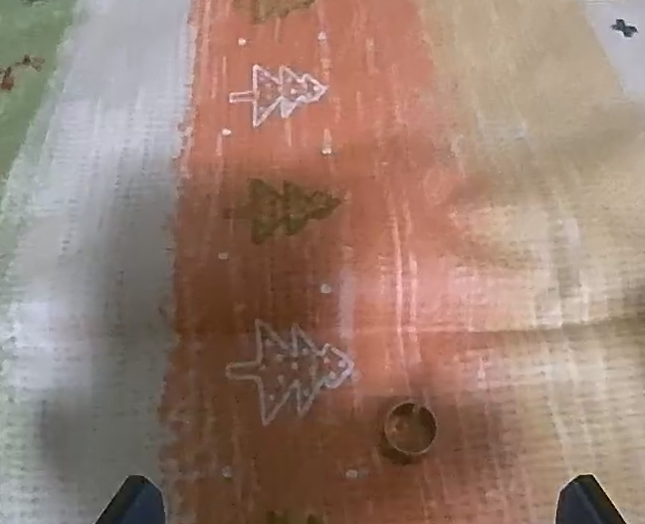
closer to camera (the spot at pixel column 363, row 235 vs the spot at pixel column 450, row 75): The spot at pixel column 363, row 235
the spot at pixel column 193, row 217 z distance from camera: 23 centimetres
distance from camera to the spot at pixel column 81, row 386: 19 centimetres
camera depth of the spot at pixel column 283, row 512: 17 centimetres
